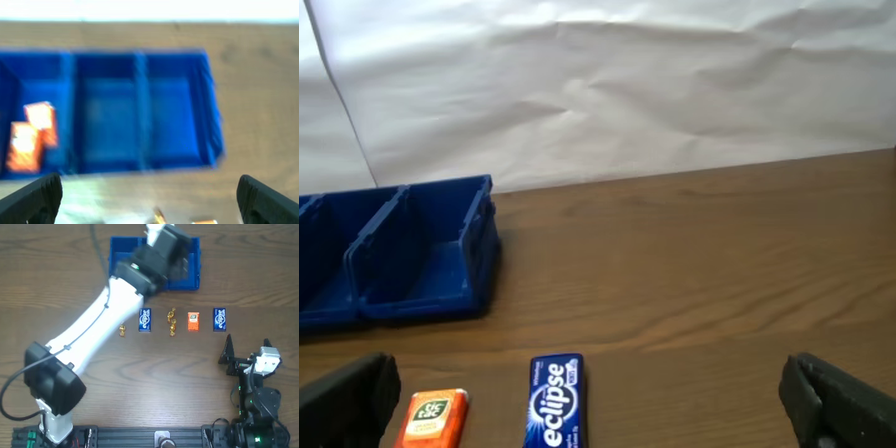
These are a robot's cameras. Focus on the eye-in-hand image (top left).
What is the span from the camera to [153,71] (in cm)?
32.9

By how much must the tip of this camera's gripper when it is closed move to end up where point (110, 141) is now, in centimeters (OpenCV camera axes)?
(-6.0, 1.1, 22.2)

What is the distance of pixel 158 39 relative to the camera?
1.322 ft

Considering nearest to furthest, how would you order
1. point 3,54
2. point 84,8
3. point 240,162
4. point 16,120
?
point 3,54 < point 16,120 < point 240,162 < point 84,8

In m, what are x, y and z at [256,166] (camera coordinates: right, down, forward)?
(0.181, 0.092, 0.343)

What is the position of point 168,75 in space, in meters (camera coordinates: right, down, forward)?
(0.032, -0.063, 0.345)

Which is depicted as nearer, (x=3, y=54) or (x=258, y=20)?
(x=3, y=54)

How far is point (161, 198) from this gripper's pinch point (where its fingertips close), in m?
0.230

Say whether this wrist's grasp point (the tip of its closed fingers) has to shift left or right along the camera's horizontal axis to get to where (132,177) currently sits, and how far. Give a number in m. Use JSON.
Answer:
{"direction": "left", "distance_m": 0.025}

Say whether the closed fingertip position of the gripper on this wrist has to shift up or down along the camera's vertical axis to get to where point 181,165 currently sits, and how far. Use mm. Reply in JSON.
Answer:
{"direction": "down", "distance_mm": 44}

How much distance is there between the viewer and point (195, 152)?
33.1cm

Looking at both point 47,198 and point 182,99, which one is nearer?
point 47,198

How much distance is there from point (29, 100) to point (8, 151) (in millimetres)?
84

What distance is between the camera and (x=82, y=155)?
30.2cm

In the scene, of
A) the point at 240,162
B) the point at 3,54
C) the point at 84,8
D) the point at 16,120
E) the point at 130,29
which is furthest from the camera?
the point at 130,29

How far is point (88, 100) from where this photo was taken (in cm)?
33.4

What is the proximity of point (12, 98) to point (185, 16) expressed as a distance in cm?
34.6

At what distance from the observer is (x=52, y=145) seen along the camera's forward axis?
0.985 ft

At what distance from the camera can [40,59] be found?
10.81 inches

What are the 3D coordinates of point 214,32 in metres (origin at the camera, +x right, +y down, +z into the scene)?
(0.136, -0.168, 0.428)

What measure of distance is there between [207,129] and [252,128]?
125 millimetres

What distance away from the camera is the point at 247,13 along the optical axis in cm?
41.4

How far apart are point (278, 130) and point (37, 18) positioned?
494 millimetres

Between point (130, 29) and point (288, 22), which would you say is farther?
point (288, 22)

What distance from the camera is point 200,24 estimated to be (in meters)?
0.429

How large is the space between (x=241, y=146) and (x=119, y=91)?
23.2 cm

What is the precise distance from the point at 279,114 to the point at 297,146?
64mm
